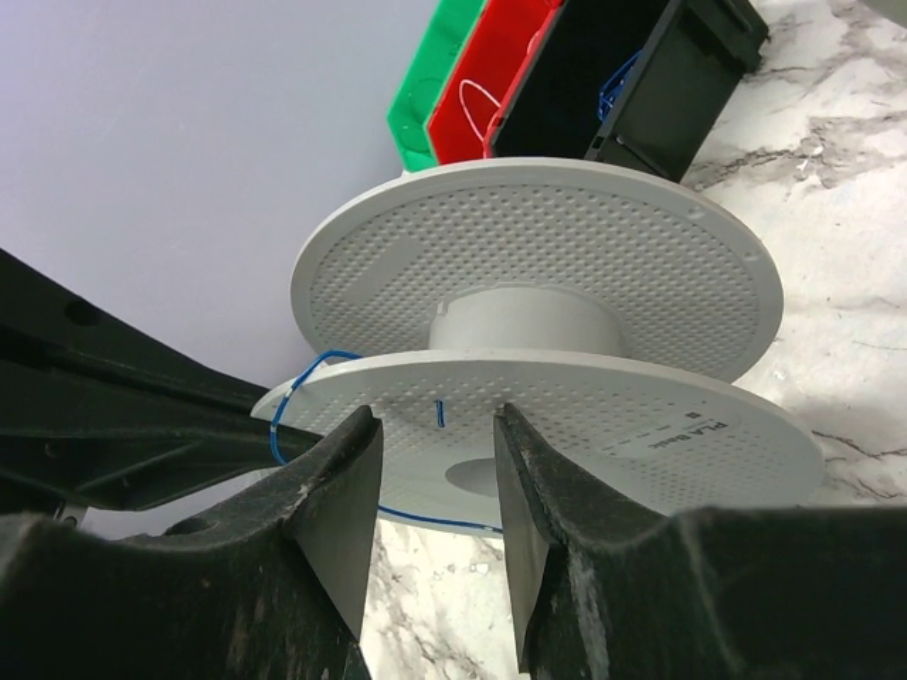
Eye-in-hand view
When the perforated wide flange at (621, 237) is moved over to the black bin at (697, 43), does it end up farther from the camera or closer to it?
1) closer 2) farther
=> 2)
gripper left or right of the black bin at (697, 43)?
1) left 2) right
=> 1)
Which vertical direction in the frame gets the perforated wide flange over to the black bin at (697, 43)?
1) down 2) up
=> 2)
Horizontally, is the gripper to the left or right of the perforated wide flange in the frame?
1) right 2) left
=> 2)
